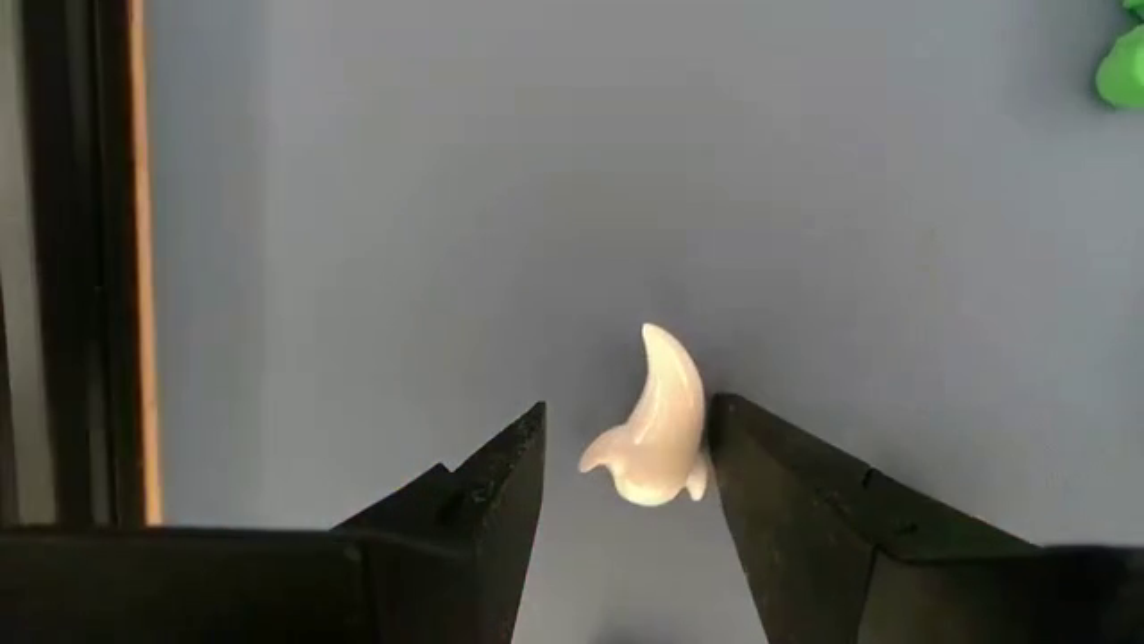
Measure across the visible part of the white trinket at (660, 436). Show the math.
Real size: about 2.7 cm
Endpoints: (630, 502), (694, 364)
Size in the image = sqrt((694 - 630)^2 + (502 - 364)^2) = 152 px
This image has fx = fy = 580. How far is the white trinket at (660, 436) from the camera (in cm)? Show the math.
Depth = focal length * real size / size in the image = 580 * 2.7 / 152 = 10.3 cm
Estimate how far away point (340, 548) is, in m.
0.035
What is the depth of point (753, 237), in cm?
9.9
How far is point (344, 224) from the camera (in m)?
0.107
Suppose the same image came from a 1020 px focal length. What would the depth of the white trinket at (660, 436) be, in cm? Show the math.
Depth = focal length * real size / size in the image = 1020 * 2.7 / 152 = 18.1 cm
